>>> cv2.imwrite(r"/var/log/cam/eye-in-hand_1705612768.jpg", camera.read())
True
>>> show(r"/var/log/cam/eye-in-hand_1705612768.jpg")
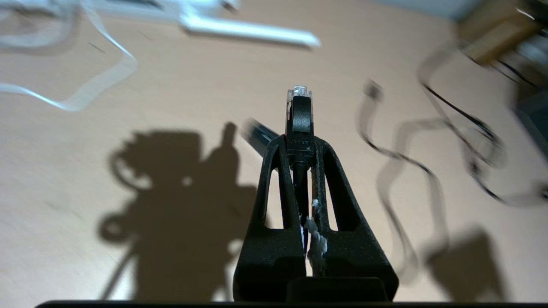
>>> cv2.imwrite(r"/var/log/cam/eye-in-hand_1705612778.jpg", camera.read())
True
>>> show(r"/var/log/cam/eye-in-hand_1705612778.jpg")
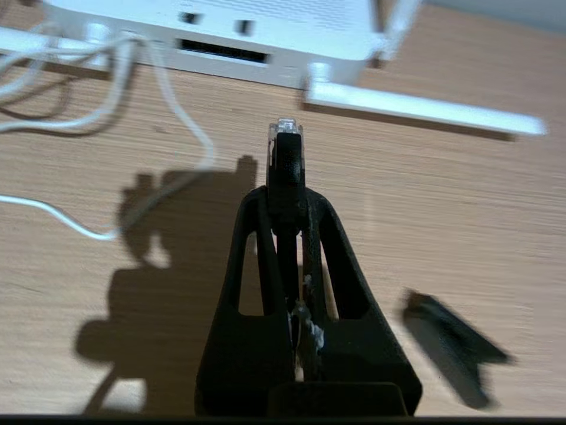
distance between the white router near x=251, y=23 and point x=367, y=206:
13.2 cm
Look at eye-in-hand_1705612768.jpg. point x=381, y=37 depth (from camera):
47.3 cm
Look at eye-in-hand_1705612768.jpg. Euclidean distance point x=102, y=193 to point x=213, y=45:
21.5 cm
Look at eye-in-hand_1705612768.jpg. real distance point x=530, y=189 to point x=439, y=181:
19.5 cm
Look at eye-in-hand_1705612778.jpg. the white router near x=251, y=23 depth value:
22.8 cm
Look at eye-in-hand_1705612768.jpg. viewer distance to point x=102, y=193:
25.2 cm
